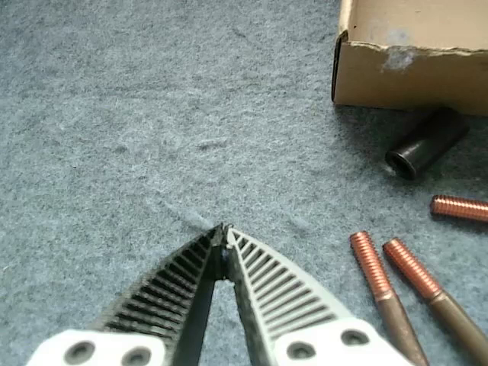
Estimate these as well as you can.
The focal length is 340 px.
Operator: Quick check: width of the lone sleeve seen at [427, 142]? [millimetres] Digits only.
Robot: 17
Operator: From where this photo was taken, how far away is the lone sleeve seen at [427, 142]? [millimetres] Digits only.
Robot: 156
